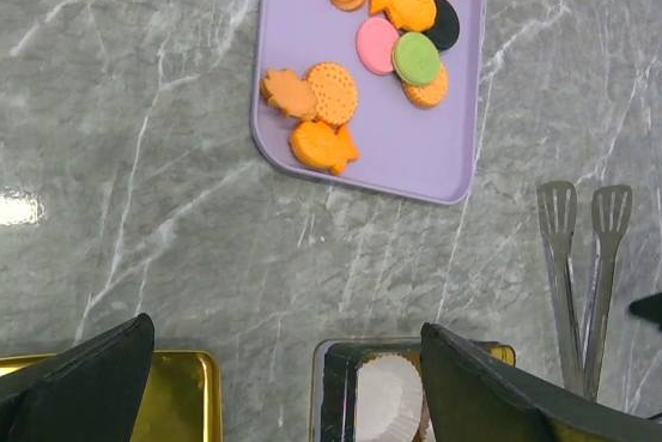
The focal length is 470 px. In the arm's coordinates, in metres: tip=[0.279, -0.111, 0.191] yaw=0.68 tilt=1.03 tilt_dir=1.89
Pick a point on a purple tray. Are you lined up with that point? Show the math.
Purple tray: at (418, 151)
Going straight down, the gripper lands at: (155, 311)
Gap right in the picture ≈ 0.220 m
Gap up in the picture ≈ 0.140 m
Picture right, in the arm's axes = (cos(yaw), sin(yaw)) = (cos(0.68), sin(0.68)) = (0.778, 0.629)
Picture up, in the arm's axes = (-sin(yaw), cos(yaw)) = (-0.629, 0.778)
Move = gap right × picture right + gap up × picture up = 0.220 × (0.778, 0.629) + 0.140 × (-0.629, 0.778) = (0.083, 0.247) m
Goal = tip + move = (0.279, -0.111) + (0.083, 0.247) = (0.362, 0.136) m
Distance to move = √(0.083² + 0.247²) = 0.261 m
Lined up (within 0.02 m)? 0.261 ≥ 0.02, so no
